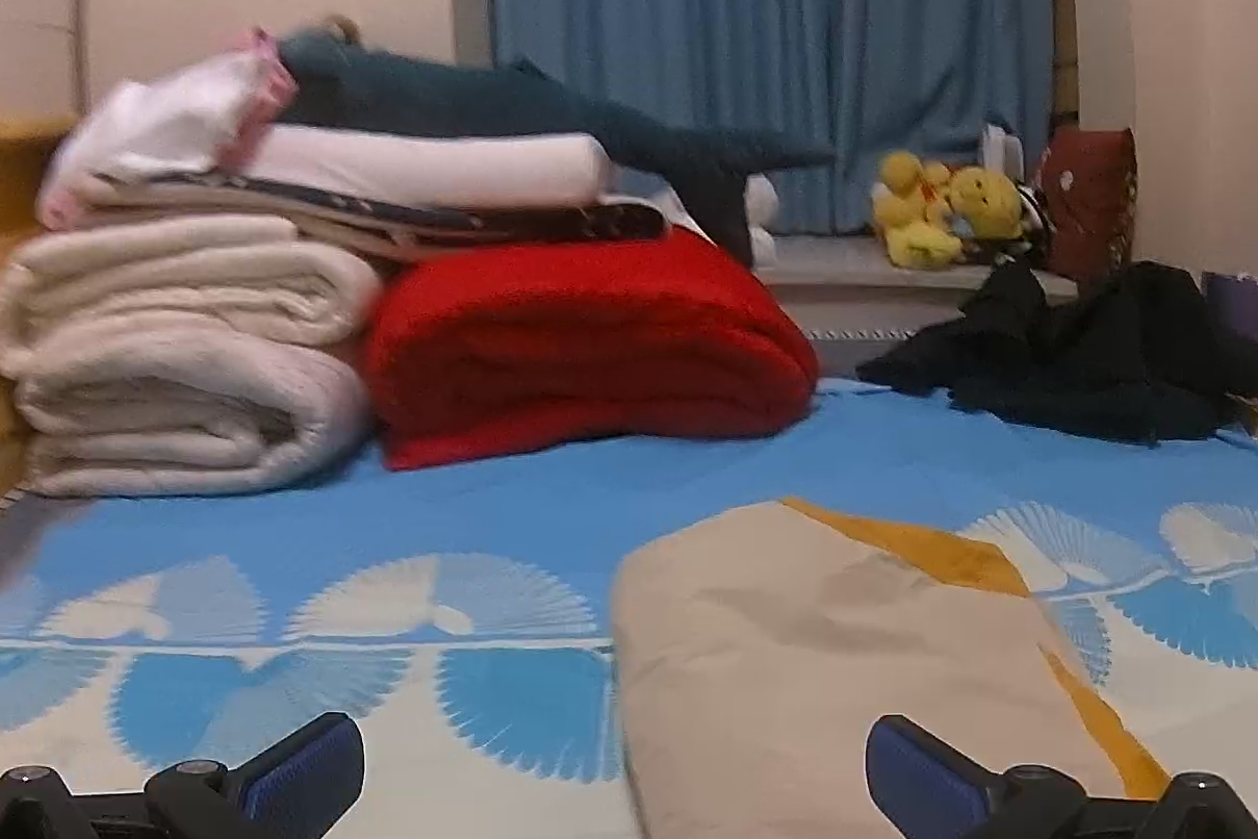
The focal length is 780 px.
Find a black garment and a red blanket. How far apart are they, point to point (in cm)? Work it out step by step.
Black garment: at (1135, 362), depth ~ 97.4 cm
Red blanket: at (498, 348), depth ~ 91.0 cm
Offset across the image ~ 93.2 cm
Depth offset = 97.4 - 91.0 = 6.4 cm
Distance = sqrt(offset across the image**2 + depth offset**2) = sqrt(93.2**2 + 6.4**2) = 93.4 cm
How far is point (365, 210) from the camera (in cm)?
92.5
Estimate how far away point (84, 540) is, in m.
0.82
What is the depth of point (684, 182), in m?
1.07
